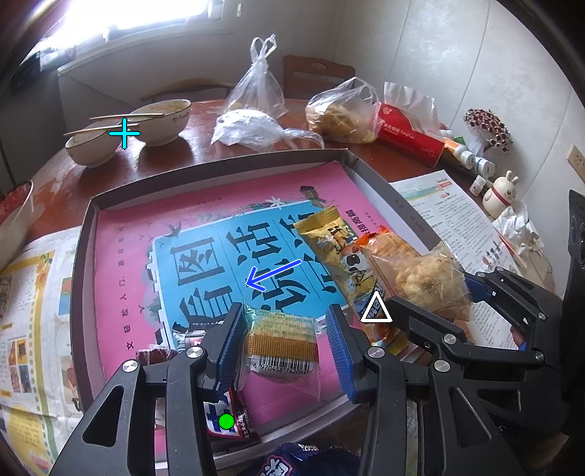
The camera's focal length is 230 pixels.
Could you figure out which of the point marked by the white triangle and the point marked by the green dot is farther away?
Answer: The point marked by the white triangle.
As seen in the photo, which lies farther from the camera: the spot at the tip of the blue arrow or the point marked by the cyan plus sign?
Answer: The point marked by the cyan plus sign.
